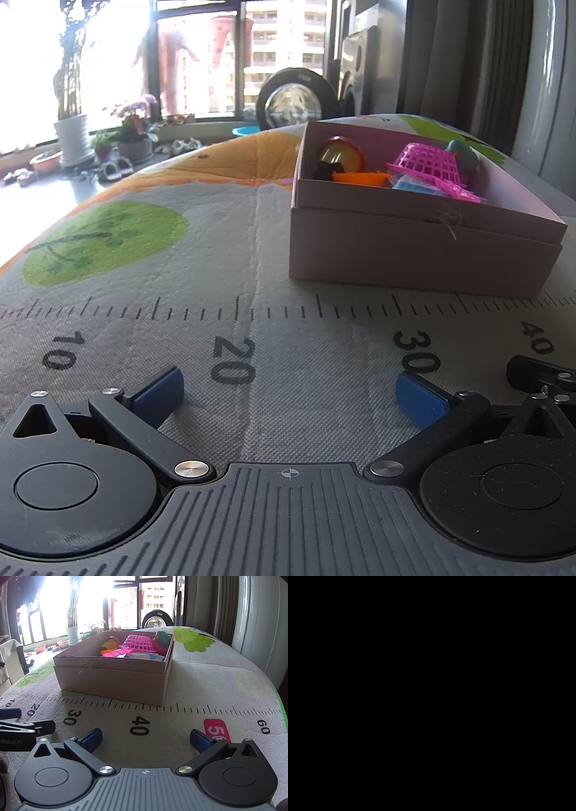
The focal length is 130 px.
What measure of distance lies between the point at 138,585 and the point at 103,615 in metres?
0.920

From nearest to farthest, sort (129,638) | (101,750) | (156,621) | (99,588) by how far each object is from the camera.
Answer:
(101,750) < (129,638) < (156,621) < (99,588)

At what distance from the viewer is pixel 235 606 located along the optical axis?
17.49 inches

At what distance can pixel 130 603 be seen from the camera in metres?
2.102

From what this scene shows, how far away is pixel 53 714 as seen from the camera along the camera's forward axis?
0.175 metres

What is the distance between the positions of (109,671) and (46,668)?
290mm

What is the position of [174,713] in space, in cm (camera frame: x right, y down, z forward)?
(3.9, 2.1, 18.2)

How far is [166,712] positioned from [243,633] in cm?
53.8

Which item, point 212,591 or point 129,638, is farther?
point 212,591

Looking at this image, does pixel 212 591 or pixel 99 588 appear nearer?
pixel 212 591

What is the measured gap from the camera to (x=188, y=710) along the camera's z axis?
0.187m

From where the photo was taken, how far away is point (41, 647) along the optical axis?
239.4cm

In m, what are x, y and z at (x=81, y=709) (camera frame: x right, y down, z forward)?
(-0.099, 0.017, 0.187)

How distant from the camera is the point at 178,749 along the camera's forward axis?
13.8cm

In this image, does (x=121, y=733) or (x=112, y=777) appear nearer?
(x=112, y=777)

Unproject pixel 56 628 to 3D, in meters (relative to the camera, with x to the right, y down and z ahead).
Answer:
(-2.209, -1.718, 2.433)

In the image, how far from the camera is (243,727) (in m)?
0.156

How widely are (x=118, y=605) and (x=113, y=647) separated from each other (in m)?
2.550

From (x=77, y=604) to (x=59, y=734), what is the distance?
2909 millimetres

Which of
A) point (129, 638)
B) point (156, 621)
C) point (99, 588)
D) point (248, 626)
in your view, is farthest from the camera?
point (99, 588)

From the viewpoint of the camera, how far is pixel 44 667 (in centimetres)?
32.3

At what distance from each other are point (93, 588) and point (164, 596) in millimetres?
1427

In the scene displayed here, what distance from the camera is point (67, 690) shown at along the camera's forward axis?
22.3cm
